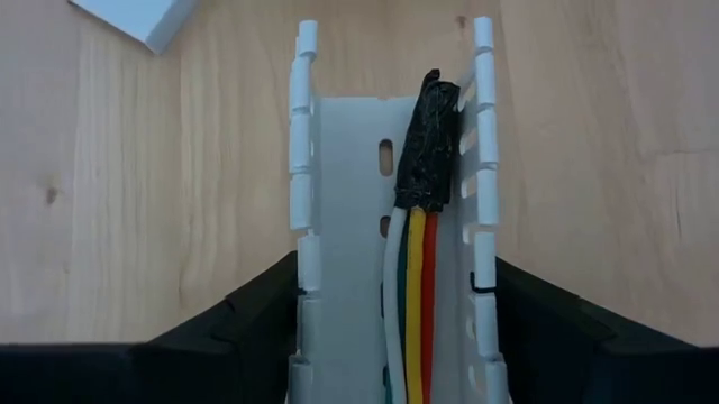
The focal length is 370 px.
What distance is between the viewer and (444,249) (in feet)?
0.34

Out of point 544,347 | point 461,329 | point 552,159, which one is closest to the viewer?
point 544,347

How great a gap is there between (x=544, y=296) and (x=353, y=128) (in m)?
0.07

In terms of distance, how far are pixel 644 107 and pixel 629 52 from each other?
2.2 centimetres

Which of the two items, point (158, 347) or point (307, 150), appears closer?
point (158, 347)

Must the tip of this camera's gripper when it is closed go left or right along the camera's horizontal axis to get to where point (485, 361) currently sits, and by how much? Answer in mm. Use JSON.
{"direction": "right", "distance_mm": 19}

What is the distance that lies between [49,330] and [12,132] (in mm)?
80

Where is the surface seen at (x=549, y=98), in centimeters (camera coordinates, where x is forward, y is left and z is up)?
(13.4, -7.0, 4.0)

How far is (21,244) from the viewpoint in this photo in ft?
0.45

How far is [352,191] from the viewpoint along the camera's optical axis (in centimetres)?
11.3

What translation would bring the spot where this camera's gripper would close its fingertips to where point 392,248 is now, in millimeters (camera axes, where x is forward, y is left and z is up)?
(-8, 2, 7)

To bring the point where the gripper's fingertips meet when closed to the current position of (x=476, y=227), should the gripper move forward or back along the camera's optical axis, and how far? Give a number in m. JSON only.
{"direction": "back", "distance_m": 0.020}

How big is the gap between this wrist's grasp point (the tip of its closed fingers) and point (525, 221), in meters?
0.05

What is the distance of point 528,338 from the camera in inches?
3.09

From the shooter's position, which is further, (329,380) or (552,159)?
(552,159)

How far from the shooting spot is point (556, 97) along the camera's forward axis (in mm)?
134

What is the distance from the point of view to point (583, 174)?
0.424 feet

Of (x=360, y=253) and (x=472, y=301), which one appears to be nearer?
(x=472, y=301)

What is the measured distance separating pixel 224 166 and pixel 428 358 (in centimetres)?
9.8

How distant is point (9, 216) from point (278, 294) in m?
0.13

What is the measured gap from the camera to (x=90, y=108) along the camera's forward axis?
144mm

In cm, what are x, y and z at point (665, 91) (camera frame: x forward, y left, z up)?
(13.2, -11.2, 4.2)

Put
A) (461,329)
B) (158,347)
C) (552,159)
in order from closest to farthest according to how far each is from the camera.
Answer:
1. (158,347)
2. (461,329)
3. (552,159)

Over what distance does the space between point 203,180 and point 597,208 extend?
0.470 ft

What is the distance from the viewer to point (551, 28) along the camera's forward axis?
13.8 centimetres

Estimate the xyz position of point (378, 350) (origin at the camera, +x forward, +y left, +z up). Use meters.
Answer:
(0.105, -0.005, -0.042)

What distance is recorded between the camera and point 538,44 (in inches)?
5.42
